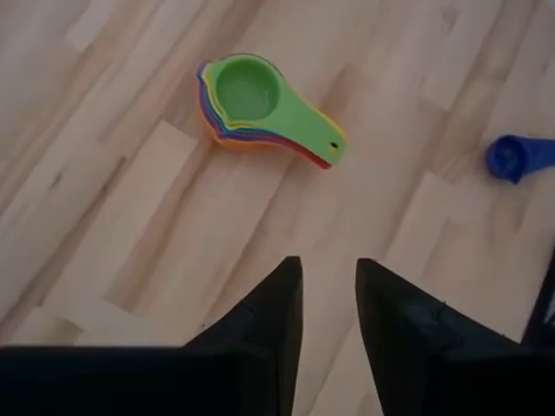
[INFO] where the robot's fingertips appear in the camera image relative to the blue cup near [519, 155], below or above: below
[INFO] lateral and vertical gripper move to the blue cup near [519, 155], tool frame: 0.25 meters right, 0.03 meters down
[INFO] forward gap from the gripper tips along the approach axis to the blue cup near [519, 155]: 0.34 meters
